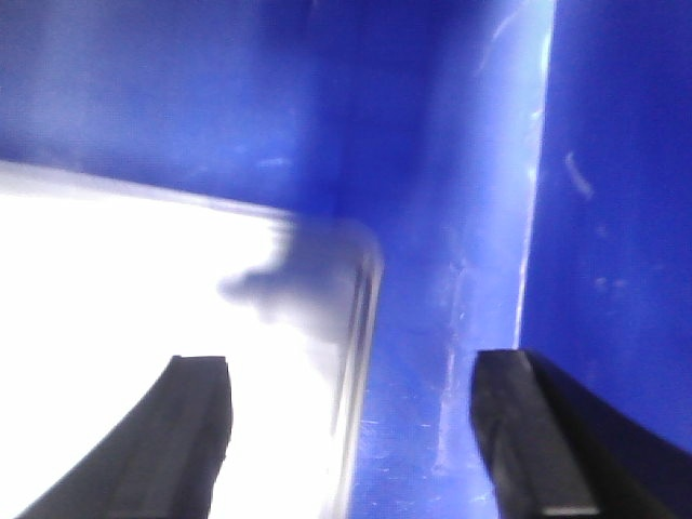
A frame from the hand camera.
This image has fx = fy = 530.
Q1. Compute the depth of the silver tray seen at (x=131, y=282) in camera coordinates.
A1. approximately 22.0 centimetres

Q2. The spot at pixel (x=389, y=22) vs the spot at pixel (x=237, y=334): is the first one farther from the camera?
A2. yes

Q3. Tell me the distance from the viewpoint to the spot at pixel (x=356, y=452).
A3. approximately 22.6 centimetres

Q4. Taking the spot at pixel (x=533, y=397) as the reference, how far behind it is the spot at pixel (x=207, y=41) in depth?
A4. approximately 17.7 centimetres

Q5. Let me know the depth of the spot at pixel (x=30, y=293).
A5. approximately 21.4 centimetres

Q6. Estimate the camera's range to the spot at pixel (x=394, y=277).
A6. approximately 24.6 centimetres

